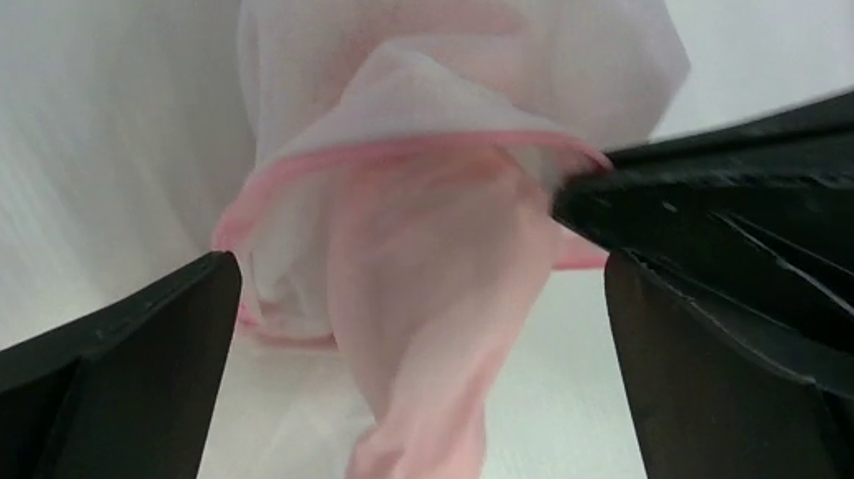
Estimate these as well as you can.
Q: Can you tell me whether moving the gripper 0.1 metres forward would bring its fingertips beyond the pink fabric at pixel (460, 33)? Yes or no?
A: Yes.
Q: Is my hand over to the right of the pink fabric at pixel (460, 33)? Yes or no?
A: No.
